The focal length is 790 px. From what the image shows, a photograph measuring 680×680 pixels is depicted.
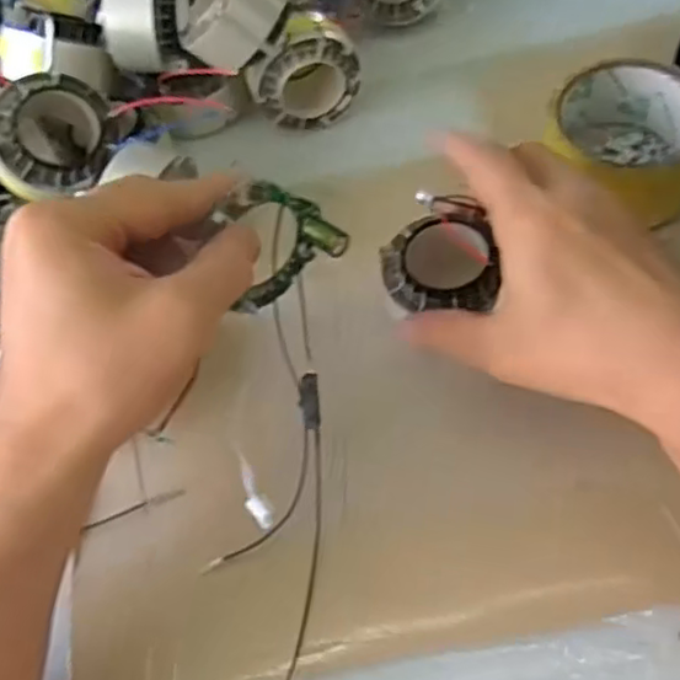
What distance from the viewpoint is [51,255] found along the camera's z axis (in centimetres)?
26.5

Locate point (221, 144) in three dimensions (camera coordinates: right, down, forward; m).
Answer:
(-0.074, -0.123, 0.497)

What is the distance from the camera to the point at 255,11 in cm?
42.3

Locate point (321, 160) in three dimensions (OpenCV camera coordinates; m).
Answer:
(-0.011, -0.110, 0.485)

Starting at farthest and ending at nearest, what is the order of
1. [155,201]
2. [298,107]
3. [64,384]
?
1. [298,107]
2. [155,201]
3. [64,384]

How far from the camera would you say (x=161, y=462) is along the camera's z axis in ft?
1.25

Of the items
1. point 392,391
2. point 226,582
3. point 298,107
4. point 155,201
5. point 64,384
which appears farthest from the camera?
point 298,107

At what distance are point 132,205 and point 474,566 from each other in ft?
0.72

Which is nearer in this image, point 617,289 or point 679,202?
point 617,289

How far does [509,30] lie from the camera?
54.8 centimetres

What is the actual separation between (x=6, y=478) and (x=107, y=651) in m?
0.13

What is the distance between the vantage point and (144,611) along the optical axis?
0.36m

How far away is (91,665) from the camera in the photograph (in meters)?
0.35

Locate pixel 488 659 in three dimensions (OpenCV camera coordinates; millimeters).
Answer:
(61, 130, 328)

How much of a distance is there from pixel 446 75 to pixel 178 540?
13.39 inches

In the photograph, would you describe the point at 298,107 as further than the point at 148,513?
Yes

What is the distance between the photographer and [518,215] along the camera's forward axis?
32.1 centimetres

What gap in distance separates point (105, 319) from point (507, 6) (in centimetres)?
42.5

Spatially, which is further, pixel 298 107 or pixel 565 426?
pixel 298 107

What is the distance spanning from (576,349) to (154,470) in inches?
7.92

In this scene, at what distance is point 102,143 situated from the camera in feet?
1.37

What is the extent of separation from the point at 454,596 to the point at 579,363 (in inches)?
5.18

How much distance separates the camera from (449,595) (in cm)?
37.0
